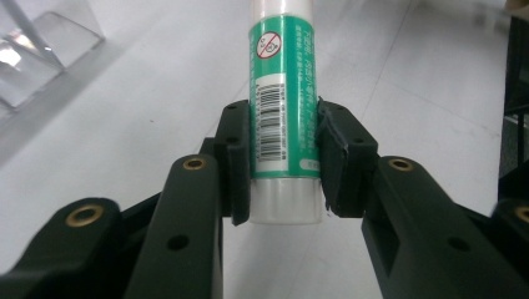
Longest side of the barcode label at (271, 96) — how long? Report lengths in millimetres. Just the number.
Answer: 36
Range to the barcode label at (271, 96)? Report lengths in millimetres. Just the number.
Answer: 101
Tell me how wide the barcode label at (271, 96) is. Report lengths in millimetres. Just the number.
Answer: 12
